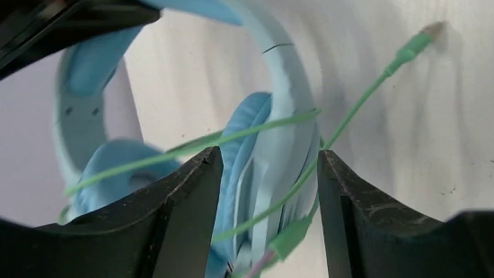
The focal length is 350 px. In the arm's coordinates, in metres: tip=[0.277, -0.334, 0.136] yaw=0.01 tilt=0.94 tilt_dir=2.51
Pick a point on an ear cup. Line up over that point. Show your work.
Ear cup: pixel (254, 109)
Spot straight below the gripper: (409, 98)
Error right in the image ≈ -0.046 m
Error up in the image ≈ 0.001 m
Image right, in the arm's axes = (cos(yaw), sin(yaw)) = (cos(0.01), sin(0.01)) = (1.000, 0.010)
Image up, in the arm's axes = (-sin(yaw), cos(yaw)) = (-0.010, 1.000)
Move = error right * image right + error up * image up = -0.046 * (1.000, 0.010) + 0.001 * (-0.010, 1.000) = (-0.046, 0.001) m
New position = tip + move = (0.277, -0.334) + (-0.046, 0.001) = (0.231, -0.333) m
Length of the move = sqrt((-0.046)^2 + 0.001^2) = 0.046 m
Lined up already (within 0.02 m)? 0.046 >= 0.02, so no
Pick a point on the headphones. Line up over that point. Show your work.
Headphones: pixel (266, 161)
Spot straight below the gripper: (409, 98)
Error right in the image ≈ -0.025 m
Error up in the image ≈ -0.020 m
Image right, in the arm's axes = (cos(yaw), sin(yaw)) = (cos(0.01), sin(0.01)) = (1.000, 0.010)
Image up, in the arm's axes = (-sin(yaw), cos(yaw)) = (-0.010, 1.000)
Move = error right * image right + error up * image up = -0.025 * (1.000, 0.010) + (-0.020) * (-0.010, 1.000) = (-0.025, -0.020) m
New position = tip + move = (0.277, -0.334) + (-0.025, -0.020) = (0.252, -0.354) m
Length of the move = sqrt((-0.025)^2 + (-0.020)^2) = 0.032 m
Lined up already (within 0.02 m)? 0.032 >= 0.02, so no
